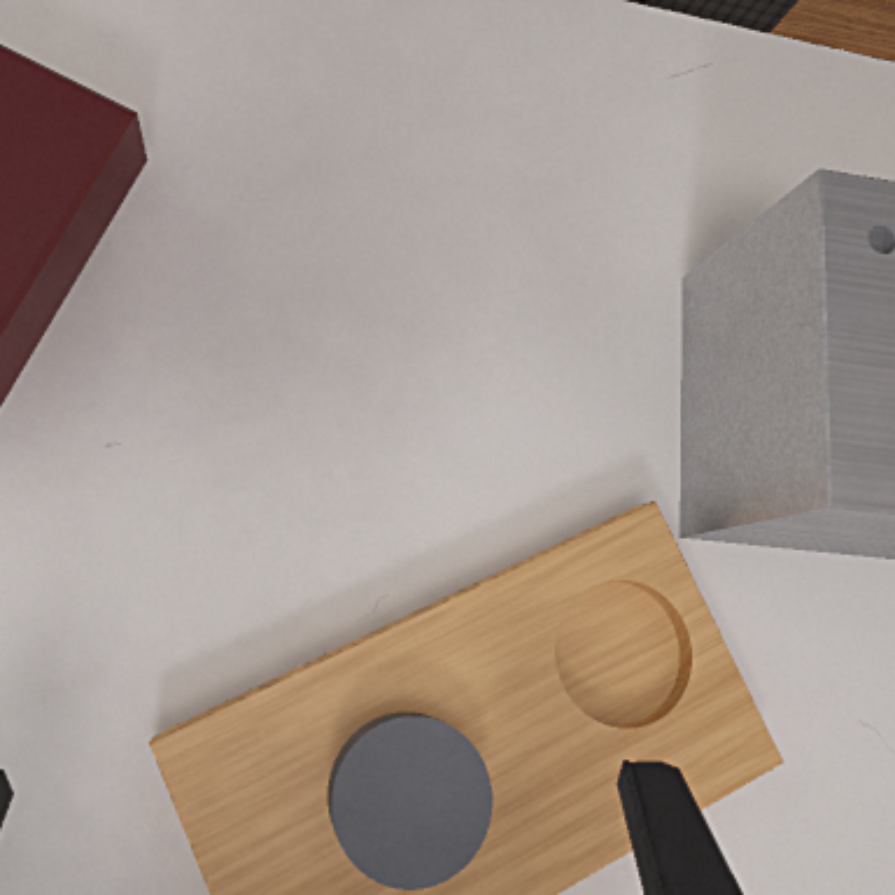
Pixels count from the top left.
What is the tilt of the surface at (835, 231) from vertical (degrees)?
~88°.
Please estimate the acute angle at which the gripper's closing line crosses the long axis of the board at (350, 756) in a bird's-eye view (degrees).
~24°.
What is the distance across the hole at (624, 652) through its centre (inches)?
~1.3 inches.
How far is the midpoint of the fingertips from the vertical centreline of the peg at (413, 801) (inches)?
~1.1 inches.
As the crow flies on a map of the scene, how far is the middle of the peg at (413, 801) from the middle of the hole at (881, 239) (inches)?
~5.6 inches.
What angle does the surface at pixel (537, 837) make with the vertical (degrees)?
~90°.
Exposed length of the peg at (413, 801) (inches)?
~0.4 inches.
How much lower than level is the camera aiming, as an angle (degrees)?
~73°.
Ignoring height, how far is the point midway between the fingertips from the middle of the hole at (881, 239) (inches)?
~5.9 inches.
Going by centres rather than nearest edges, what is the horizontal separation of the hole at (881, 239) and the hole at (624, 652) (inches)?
~3.6 inches.
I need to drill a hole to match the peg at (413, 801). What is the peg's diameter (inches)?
~1.3 inches.
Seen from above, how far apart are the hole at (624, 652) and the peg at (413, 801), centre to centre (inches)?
~2.3 inches.
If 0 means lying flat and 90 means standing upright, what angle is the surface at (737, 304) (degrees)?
~90°.
